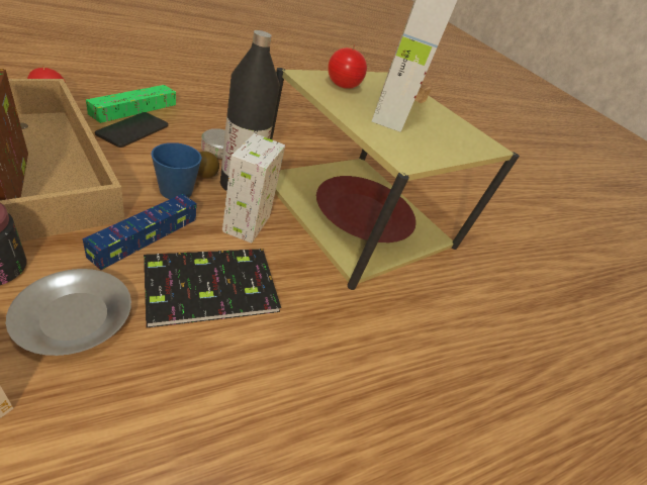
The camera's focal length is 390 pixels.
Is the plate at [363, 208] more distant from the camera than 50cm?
yes
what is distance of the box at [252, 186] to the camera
65.2cm
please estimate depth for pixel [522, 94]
208.4cm
